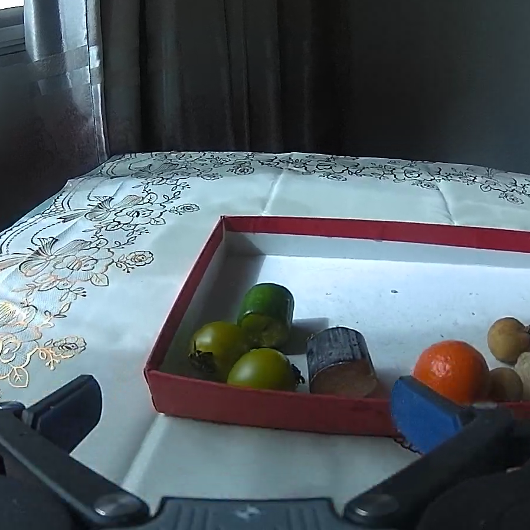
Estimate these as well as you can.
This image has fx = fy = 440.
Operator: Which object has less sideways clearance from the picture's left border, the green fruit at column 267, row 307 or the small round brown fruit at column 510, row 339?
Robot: the green fruit
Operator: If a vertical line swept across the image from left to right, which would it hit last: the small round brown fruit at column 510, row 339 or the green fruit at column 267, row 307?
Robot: the small round brown fruit
